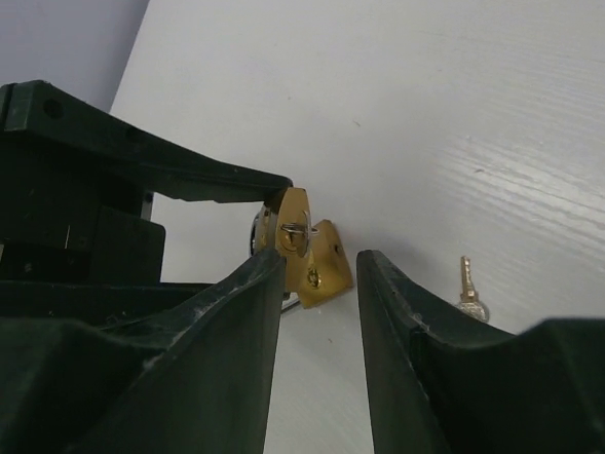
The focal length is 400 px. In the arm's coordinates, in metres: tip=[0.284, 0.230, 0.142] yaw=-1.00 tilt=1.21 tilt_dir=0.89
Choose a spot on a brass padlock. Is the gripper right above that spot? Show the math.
Brass padlock: pixel (318, 273)
Spot straight below the gripper: (461, 272)
Error right in the picture ≈ -0.104 m
Error up in the picture ≈ 0.003 m
Picture right, in the arm's axes = (cos(yaw), sin(yaw)) = (cos(-1.00), sin(-1.00)) = (0.540, -0.841)
Picture up, in the arm's axes = (-sin(yaw), cos(yaw)) = (0.841, 0.540)
Move = error right × picture right + error up × picture up = -0.104 × (0.540, -0.841) + 0.003 × (0.841, 0.540) = (-0.054, 0.089) m
Goal = tip + move = (0.284, 0.230) + (-0.054, 0.089) = (0.230, 0.319) m
Length of the move = √((-0.054)² + 0.089²) = 0.104 m
Lined up (within 0.02 m)? 0.104 ≥ 0.02, so no
